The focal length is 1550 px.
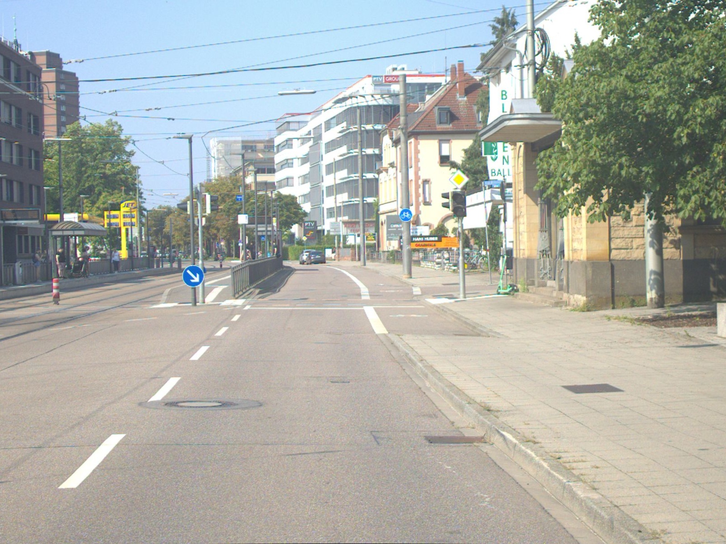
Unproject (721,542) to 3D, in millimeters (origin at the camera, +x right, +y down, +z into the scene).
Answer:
(1784, 1341, 7776)

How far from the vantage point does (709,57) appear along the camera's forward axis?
24.9m

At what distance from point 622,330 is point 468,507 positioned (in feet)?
55.2

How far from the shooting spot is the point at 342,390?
17587mm

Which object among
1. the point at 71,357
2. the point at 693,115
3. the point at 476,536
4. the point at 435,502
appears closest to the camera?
the point at 476,536

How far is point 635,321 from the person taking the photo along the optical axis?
2834 centimetres

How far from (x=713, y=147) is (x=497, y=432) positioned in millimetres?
14432

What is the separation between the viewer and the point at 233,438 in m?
13.1

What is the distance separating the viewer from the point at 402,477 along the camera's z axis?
11.0 metres

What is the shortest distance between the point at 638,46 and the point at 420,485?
62.2 ft

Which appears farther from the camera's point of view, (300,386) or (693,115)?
(693,115)

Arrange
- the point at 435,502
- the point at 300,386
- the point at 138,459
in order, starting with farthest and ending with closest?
the point at 300,386 > the point at 138,459 > the point at 435,502

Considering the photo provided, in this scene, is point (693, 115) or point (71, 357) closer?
point (71, 357)

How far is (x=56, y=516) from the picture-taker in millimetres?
9107

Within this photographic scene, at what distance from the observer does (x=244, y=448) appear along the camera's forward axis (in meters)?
12.4

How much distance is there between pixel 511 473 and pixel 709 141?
652 inches

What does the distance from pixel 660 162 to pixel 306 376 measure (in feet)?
31.2

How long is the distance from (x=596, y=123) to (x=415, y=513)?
19.8 m

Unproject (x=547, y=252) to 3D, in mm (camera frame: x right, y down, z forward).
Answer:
(4964, -524, 41820)

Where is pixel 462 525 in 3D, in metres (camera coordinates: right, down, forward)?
(0.57, 1.46, 9.00)

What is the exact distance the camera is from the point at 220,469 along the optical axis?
11241 millimetres

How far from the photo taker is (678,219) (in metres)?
27.9

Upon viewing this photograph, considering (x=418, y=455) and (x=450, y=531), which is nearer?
(x=450, y=531)
